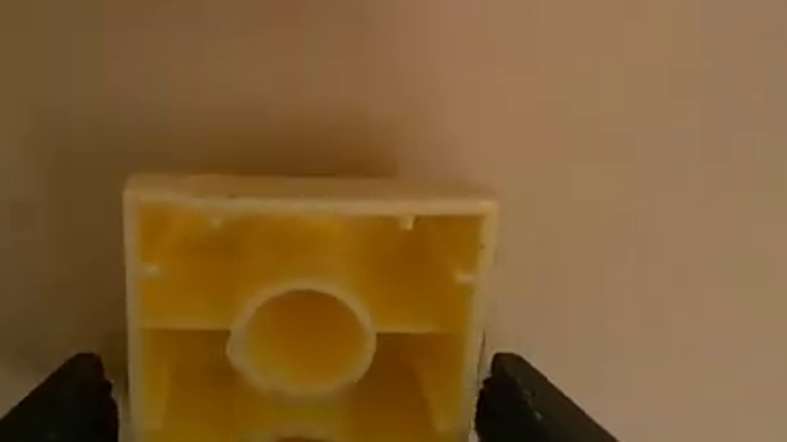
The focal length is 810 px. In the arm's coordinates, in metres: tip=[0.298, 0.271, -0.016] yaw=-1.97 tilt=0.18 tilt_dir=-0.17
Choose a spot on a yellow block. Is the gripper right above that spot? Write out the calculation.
Yellow block: pixel (302, 397)
Where the gripper would land: (292, 399)
Gap right in the picture ~ 0.002 m
Gap up in the picture ~ 0.008 m
Picture right, in the arm's axes = (cos(yaw), sin(yaw)) = (cos(-1.97), sin(-1.97)) = (-0.389, -0.921)
Picture up, in the arm's axes = (-sin(yaw), cos(yaw)) = (0.921, -0.389)
Move = gap right * picture right + gap up * picture up = 0.002 * (-0.389, -0.921) + 0.008 * (0.921, -0.389) = (0.007, -0.005) m
Goal = tip + move = (0.298, 0.271) + (0.007, -0.005) = (0.305, 0.266) m
Distance to move = sqrt(0.007**2 + (-0.005)**2) = 0.009 m
Lined up (within 0.02 m)? 0.009 < 0.02, so yes
